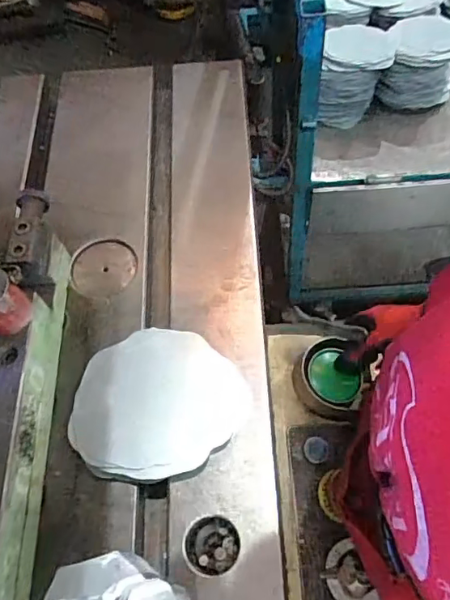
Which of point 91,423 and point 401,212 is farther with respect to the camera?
point 401,212

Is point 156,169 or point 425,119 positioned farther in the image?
point 425,119

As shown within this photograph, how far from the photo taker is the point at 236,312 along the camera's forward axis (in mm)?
605

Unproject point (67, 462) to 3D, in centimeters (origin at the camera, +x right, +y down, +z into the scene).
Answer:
(-16.5, 17.0, 53.2)

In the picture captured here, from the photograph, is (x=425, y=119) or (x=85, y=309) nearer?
(x=85, y=309)

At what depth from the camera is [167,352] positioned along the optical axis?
55.9cm

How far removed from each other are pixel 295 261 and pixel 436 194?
47.8 centimetres

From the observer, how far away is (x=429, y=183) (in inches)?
41.33

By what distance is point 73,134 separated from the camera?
2.364 feet

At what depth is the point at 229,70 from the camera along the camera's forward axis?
760 mm

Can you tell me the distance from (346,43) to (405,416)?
0.958m

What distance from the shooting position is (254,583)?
0.480m

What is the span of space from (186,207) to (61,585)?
477mm

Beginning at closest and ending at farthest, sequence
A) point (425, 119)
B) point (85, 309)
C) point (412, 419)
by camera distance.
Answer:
point (412, 419) → point (85, 309) → point (425, 119)

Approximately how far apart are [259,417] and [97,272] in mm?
278

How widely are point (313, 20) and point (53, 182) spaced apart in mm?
451

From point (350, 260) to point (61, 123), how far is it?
97.8 centimetres

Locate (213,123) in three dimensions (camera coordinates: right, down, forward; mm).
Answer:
(-18, -267, 762)

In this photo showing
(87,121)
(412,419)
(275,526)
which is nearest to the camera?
(412,419)

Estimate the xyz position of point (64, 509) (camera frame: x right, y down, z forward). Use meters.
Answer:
(-0.163, 0.212, 0.515)

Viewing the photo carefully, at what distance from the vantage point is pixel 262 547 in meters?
0.494

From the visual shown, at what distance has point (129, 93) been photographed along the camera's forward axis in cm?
76.5

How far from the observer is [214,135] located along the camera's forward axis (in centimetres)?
76.4
